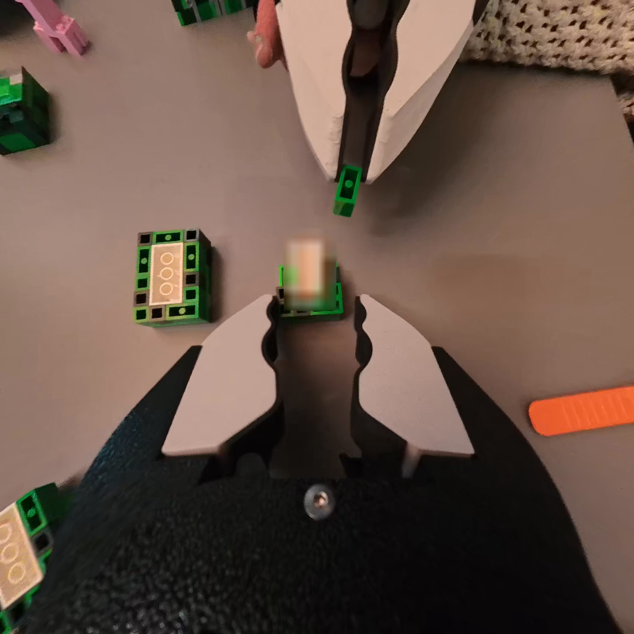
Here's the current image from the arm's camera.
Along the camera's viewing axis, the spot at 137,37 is 7.9 inches out.
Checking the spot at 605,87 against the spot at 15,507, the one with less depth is the spot at 15,507.
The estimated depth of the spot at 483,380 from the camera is 5.3 inches.
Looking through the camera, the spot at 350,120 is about 7.1 inches away.
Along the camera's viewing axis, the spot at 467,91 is 7.2 inches out.
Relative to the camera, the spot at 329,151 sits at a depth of 3.9 inches.
